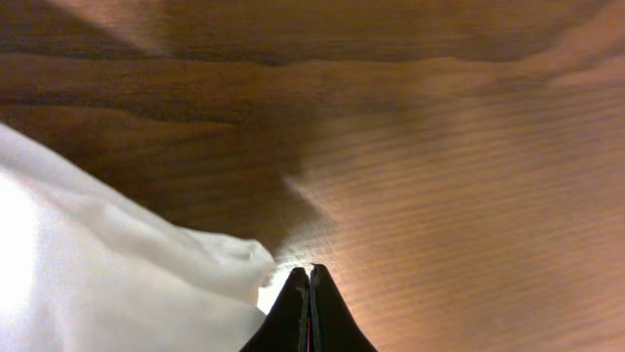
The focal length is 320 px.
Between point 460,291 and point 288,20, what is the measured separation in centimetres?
15.1

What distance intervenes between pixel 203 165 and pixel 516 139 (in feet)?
0.450

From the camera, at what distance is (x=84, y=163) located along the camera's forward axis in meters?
0.106

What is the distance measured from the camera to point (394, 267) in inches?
5.81

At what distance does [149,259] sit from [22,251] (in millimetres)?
41

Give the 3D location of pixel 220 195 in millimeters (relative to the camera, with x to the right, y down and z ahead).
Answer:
(-34, 8, 120)

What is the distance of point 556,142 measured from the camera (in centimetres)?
15.1

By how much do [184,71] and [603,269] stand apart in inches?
9.61

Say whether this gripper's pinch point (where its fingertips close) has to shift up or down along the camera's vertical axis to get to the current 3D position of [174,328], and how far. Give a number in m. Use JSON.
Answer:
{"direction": "down", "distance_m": 0.028}

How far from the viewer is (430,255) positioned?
151mm

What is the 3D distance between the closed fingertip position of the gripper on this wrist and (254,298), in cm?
5.0

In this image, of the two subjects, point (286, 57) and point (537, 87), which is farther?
point (537, 87)

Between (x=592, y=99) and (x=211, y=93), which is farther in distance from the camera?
(x=592, y=99)

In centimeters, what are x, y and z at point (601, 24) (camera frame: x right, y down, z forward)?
(12.8, -6.6, 13.9)

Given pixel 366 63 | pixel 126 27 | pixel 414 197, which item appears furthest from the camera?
pixel 414 197

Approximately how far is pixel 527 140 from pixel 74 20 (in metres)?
0.183

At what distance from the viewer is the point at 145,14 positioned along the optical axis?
99 millimetres

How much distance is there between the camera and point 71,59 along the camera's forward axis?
97mm

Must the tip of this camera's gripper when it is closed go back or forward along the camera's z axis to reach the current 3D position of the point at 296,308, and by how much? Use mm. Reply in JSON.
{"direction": "back", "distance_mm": 27}

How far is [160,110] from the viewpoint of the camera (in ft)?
0.351

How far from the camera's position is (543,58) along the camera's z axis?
13.7 centimetres

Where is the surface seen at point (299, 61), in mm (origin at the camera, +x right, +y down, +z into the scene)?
(-4, -41, 113)

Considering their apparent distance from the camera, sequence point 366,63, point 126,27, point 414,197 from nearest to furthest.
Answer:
point 126,27 → point 366,63 → point 414,197

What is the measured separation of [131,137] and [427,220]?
0.410ft

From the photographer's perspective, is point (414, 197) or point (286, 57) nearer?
point (286, 57)

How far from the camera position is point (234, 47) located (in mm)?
107

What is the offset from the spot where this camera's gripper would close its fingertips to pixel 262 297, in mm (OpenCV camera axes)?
(-20, 18, 41)
